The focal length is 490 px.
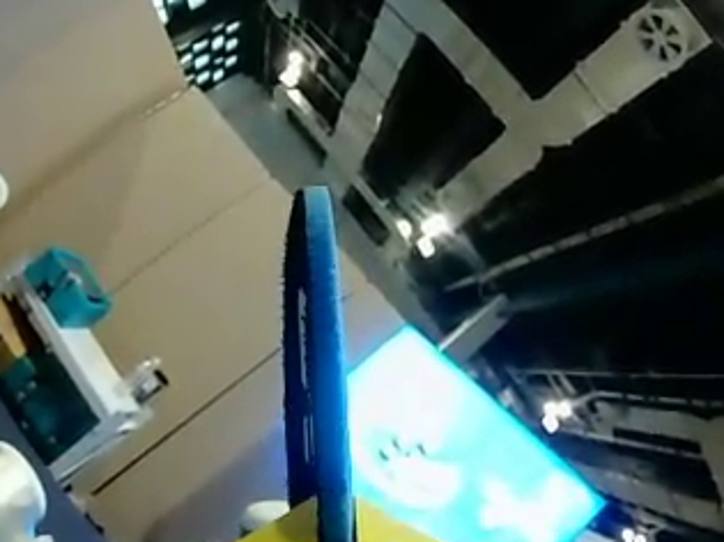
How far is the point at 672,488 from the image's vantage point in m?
5.90

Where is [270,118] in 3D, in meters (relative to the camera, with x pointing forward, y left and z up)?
(8.025, 1.558, 2.659)

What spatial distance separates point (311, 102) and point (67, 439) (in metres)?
6.91

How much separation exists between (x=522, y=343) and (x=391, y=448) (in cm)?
588.0

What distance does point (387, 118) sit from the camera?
6.51 metres

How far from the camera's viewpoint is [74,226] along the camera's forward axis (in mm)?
2263

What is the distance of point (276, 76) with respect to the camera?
7809 millimetres

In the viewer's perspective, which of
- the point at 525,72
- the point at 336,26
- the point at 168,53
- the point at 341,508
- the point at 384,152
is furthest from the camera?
the point at 384,152

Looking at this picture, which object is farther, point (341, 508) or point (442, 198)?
point (442, 198)

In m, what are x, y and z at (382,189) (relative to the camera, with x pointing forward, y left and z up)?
(7.552, -0.326, 1.279)

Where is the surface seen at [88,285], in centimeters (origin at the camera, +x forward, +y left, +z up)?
(176.0, 111.0, -4.3)

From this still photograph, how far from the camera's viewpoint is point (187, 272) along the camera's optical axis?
2.26 m

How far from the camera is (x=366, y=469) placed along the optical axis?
1.61 meters

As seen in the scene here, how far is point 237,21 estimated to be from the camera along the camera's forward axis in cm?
676.5

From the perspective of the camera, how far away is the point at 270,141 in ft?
26.07

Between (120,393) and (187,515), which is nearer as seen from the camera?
(120,393)

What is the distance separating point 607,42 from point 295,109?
544.9cm

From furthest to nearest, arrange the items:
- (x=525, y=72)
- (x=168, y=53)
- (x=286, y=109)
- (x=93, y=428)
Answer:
1. (x=286, y=109)
2. (x=525, y=72)
3. (x=168, y=53)
4. (x=93, y=428)

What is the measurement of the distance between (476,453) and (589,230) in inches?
168.97

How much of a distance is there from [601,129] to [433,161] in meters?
2.53

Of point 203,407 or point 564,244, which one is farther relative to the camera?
point 564,244

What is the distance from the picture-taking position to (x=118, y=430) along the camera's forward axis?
1.64 meters

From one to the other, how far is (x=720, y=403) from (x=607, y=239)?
2.50m
